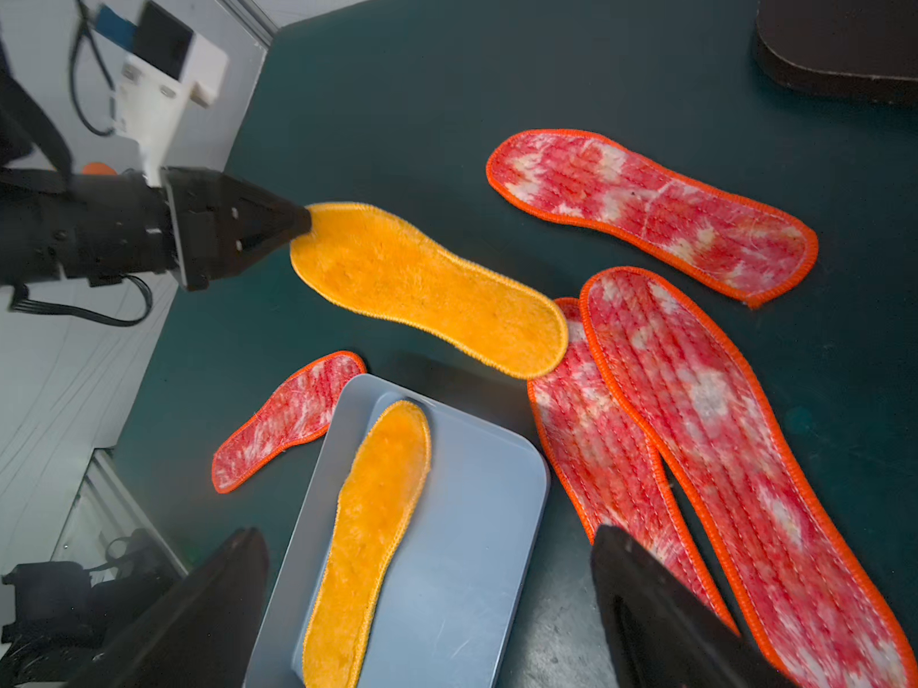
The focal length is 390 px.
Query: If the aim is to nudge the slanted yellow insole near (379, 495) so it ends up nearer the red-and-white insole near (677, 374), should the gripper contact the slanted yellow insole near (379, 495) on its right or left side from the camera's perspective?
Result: Left
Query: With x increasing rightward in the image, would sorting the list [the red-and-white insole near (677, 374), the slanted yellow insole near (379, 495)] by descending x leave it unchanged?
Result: Yes
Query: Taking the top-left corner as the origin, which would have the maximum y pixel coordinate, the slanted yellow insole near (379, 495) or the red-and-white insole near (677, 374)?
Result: The slanted yellow insole
